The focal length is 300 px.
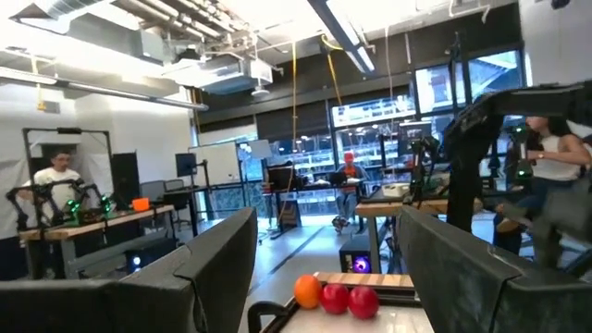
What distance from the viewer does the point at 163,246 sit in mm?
3231

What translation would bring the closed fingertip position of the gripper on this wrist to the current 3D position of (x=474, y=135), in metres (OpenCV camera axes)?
(0.350, -0.088, 0.502)

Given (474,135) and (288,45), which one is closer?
(474,135)

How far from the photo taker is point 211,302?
0.07m

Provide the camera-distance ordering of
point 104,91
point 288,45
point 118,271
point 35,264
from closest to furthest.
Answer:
point 35,264 < point 118,271 < point 104,91 < point 288,45

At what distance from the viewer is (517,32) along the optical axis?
3.95 meters

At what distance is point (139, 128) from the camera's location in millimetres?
4706

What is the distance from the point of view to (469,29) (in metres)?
4.16

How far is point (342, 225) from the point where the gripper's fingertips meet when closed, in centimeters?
416.2

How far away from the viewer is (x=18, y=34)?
3.10 m

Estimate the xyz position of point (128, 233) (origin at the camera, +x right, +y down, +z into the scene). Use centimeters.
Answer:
(-182.0, 68.5, 316.6)

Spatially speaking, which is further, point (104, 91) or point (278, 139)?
point (278, 139)

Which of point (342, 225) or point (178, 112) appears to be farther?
point (178, 112)

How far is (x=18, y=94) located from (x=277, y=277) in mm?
4005

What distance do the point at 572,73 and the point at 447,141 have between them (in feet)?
13.67

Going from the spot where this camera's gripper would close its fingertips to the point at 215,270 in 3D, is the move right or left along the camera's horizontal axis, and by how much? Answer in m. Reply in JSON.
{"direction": "left", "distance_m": 0.029}

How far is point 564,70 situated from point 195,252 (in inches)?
190.63

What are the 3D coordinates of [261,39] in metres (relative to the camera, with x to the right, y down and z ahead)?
(-0.550, -1.899, 4.359)

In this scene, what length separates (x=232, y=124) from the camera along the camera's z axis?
5.48 metres

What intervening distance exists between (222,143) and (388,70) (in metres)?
2.97

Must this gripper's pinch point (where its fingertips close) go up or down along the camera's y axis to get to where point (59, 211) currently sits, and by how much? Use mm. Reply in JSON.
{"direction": "down", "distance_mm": 368}

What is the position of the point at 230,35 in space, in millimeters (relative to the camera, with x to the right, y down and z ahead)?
(-941, -1844, 4112)

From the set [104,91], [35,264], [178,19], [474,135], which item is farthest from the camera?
[104,91]

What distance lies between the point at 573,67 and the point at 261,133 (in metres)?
4.33

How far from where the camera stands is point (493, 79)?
158.65 inches

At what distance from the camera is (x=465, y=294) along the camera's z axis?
0.07 meters

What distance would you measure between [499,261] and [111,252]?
3489mm
